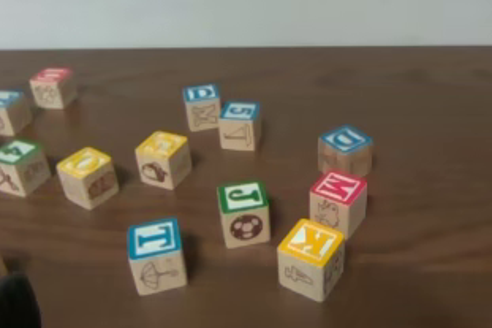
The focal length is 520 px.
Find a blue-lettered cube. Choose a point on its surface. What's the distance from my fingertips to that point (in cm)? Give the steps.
Where the fingertips would meet: pixel (284, 316), depth ≈ 9.5 cm
Blue-lettered cube: pixel (345, 144), depth ≈ 38.3 cm
Forward = object depth - fingertip depth = 38.3 - 9.5 = 28.8 cm
Right of the fingertips ≈ 4.5 cm
Down from the fingertips ≈ -2.2 cm
Distance = sqrt(forward^2 + right^2 + down^2) = sqrt(28.8^2 + 4.5^2 + (-2.2)^2) = 29.2 cm
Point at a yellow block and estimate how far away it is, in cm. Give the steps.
Location: (314, 240)
Edge pixels: (289, 233), (335, 251)
Span in pixels = sqrt((335 - 289)^2 + (251 - 233)^2) = 49 px
Actual span ≈ 2.9 cm
Distance from the camera = focal length * actual span / span in pixels = 520 * 2.9 / 49 = 30.8 cm
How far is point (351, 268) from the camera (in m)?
0.321
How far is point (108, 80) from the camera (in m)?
0.561
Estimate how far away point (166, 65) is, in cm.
58.9
